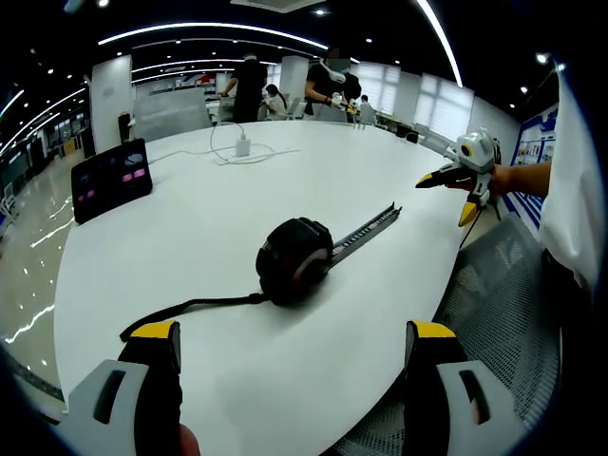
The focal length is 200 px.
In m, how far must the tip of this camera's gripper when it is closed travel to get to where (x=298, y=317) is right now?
0.099

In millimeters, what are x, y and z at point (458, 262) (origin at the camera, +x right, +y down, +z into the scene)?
(333, 66, 316)

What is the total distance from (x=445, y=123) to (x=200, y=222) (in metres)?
5.703

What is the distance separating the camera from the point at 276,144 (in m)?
0.702

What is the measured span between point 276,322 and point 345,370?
0.090m

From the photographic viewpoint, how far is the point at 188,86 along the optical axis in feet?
15.096

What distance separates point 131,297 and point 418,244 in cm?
47.2

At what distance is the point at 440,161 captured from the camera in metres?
1.142

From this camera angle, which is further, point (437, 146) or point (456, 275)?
point (437, 146)

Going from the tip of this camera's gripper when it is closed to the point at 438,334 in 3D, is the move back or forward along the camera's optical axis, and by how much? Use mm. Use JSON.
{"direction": "back", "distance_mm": 40}

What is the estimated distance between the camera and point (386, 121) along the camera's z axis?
4682 millimetres

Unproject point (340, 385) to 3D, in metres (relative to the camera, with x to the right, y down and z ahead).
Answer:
(0.042, 0.152, 0.152)

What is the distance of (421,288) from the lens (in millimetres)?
252

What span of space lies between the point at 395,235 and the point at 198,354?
360 millimetres

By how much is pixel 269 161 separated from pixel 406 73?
5.948m

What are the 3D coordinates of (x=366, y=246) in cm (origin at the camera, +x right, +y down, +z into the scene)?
(11.0, 2.5, 31.4)

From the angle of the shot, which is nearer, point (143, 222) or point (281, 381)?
point (281, 381)

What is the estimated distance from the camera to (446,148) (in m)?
2.089

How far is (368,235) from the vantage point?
0.321 meters

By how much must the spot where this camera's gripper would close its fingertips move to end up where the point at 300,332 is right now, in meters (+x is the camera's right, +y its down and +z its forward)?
(-0.001, 0.048, 0.078)

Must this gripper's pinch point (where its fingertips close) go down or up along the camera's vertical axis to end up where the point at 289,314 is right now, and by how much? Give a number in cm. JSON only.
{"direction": "down", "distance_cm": 3.4}

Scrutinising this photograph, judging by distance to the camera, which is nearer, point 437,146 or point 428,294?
point 428,294

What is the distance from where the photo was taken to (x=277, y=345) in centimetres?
17.9

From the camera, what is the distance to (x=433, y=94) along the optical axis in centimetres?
336.7

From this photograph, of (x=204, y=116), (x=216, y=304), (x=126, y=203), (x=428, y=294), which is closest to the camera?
(x=216, y=304)

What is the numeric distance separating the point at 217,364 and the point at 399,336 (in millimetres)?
204

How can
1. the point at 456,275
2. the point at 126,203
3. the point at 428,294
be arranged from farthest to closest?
the point at 126,203 > the point at 456,275 > the point at 428,294
